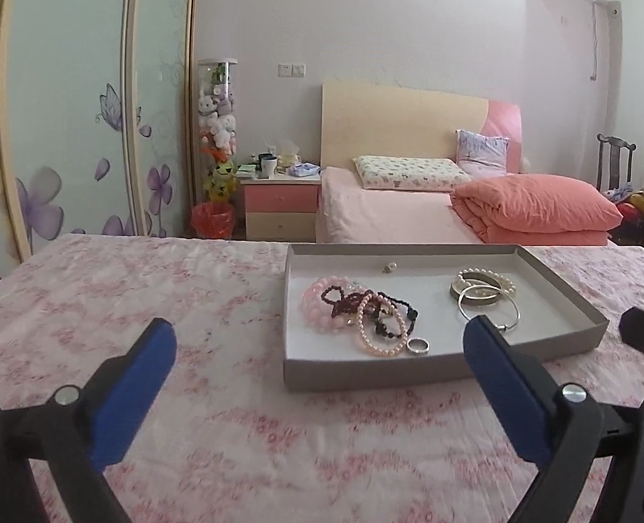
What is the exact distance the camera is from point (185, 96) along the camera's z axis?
6.328 feet

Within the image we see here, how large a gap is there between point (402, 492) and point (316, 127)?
2236mm

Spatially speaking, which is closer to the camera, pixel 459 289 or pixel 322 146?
pixel 459 289

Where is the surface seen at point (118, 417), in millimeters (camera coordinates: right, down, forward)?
(-48, 39, 68)

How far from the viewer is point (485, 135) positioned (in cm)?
212.8

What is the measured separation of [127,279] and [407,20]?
233.7 centimetres

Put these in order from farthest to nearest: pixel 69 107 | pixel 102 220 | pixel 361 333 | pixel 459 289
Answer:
pixel 102 220 > pixel 69 107 > pixel 459 289 > pixel 361 333

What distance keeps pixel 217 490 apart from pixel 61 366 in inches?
7.23

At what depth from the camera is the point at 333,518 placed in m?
0.16

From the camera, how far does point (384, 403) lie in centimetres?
24.9

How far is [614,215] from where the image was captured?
1.11 meters

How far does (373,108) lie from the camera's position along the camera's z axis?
6.764 ft

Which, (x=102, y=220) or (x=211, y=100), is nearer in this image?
(x=102, y=220)

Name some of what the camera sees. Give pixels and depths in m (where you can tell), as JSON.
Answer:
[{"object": "grey tray", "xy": [436, 374], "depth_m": 0.257}, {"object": "pink flowery cloth", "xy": [152, 309]}, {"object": "small ring", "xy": [418, 346]}]

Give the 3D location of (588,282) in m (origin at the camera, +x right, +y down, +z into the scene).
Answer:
(0.392, 0.043, 0.406)

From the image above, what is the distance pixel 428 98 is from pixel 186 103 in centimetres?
159.4

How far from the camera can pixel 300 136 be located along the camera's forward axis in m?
2.19

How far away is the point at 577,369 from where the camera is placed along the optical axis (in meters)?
0.26
